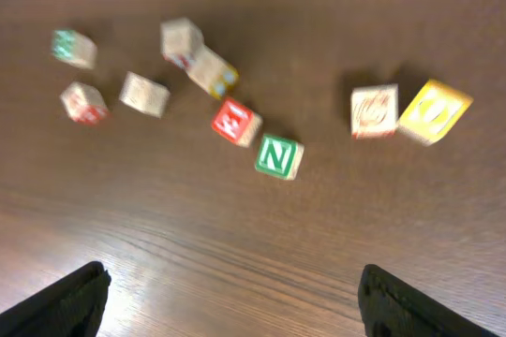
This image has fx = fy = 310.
> How deep is the yellow-faced cube at [439, 104] relative to the fingertips, in the gripper's pointing direction?
[A] 3.6 in [B] 5.2 in
[B] 5.2 in
> How deep is the blue-topped pale cube at [75, 48] relative to the fingertips, in the gripper's pointing direction?
[A] 4.0 in [B] 5.8 in [C] 8.4 in [D] 12.0 in
[D] 12.0 in
> Lateral offset, tool tip to the blue-topped pale cube at [75, 48]?
[A] 7.3 in to the right [B] 7.3 in to the left
[B] 7.3 in to the left
> Left or right: where is the yellow-faced cube at [439, 104] relative to the jaws?
[A] left [B] right
[B] right
